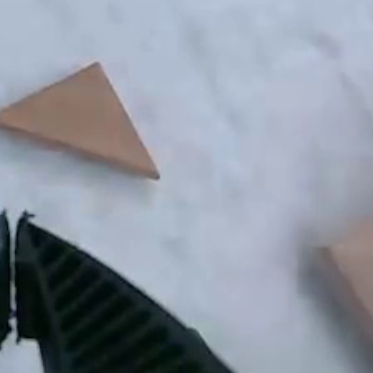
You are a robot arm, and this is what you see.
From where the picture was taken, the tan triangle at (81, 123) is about 18.7cm away.
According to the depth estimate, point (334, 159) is 20.5cm from the camera.
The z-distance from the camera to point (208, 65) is 20.2cm.
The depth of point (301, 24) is 20.8cm.
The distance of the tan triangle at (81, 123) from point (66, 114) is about 0.4cm.
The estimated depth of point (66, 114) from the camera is 18.7cm.
